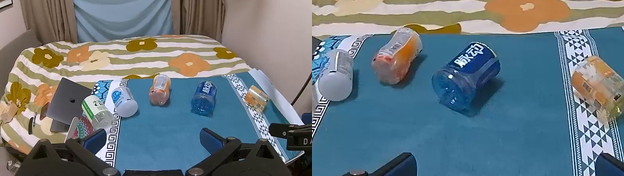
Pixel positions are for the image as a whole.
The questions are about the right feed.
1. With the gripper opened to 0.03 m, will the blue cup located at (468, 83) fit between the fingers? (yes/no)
no
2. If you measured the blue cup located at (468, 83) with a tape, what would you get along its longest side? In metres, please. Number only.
0.107
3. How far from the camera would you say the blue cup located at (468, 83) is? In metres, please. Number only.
0.367
